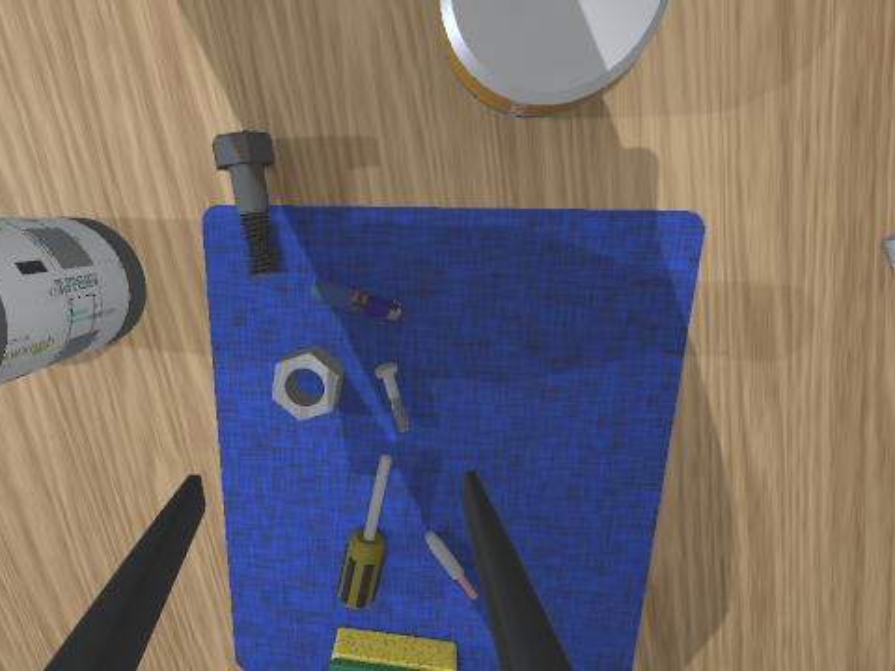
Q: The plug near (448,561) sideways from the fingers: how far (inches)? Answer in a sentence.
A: The left-right offset of the plug near (448,561) with respect to the end effector is 2.0 in to the right.
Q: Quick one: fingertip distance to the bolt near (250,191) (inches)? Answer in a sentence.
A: Measured from the fingertips, the bolt near (250,191) is 6.0 in away.
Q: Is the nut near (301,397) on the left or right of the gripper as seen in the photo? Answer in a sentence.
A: The side of the gripper that the nut near (301,397) is on is the left.
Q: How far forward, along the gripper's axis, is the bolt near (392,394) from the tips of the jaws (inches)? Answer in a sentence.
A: Along the tool axis, the bolt near (392,394) sits beyond the tool tip by 4.8 in.
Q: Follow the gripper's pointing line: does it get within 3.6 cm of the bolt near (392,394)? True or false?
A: false
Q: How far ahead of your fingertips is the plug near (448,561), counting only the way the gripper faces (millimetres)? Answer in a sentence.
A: Counting only the direction the gripper points, the plug near (448,561) is ahead of the jaw tips by 104 mm.
